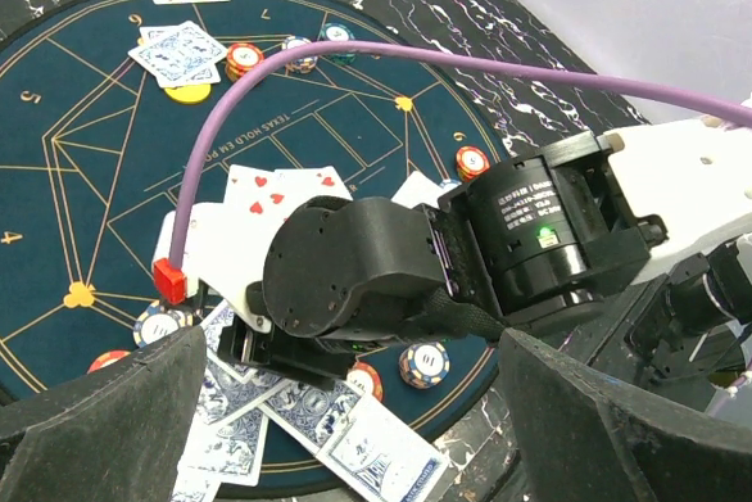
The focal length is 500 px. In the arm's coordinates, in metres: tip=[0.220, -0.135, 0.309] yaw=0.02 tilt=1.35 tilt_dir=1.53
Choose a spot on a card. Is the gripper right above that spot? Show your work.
Card: at (194, 489)
Where the gripper would land: (251, 459)
Gap right in the picture ≈ -0.040 m
Gap up in the picture ≈ -0.023 m
Picture right, in the arm's axes = (cos(yaw), sin(yaw)) = (cos(0.02), sin(0.02)) = (1.000, 0.020)
Picture up, in the arm's axes = (-sin(yaw), cos(yaw)) = (-0.020, 1.000)
Move = gap right × picture right + gap up × picture up = -0.040 × (1.000, 0.020) + (-0.023) × (-0.020, 1.000) = (-0.040, -0.024) m
Target = tip + move = (0.220, -0.135) + (-0.040, -0.024) = (0.180, -0.159) m
Distance to move = √((-0.040)² + (-0.024)²) = 0.047 m
Lined up (within 0.02 m)? 0.047 ≥ 0.02, so no
